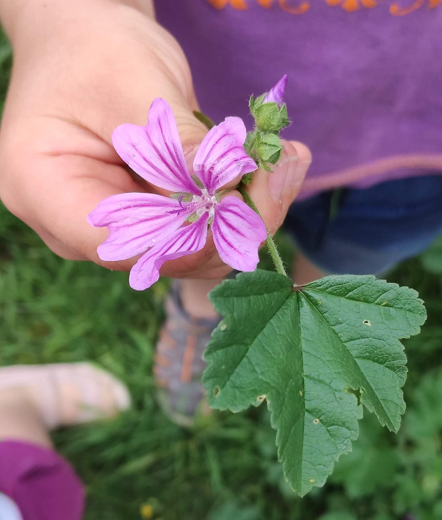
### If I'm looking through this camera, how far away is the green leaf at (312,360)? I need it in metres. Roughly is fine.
0.18 m

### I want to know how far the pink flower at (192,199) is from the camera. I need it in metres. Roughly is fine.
0.19 m

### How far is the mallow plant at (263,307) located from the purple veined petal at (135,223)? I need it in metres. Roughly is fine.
0.04 m

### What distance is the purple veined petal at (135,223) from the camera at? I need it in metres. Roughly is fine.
0.18 m

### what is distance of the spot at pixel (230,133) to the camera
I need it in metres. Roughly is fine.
0.17 m

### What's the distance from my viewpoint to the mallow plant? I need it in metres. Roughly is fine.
0.18 m

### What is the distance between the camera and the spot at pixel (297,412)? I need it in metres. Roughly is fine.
0.18 m

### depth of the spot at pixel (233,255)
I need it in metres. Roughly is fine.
0.17 m

